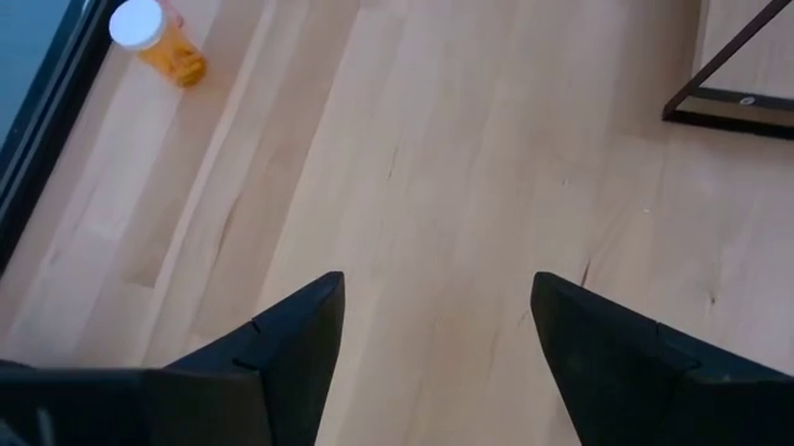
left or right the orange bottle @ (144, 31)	left
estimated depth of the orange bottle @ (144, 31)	32cm
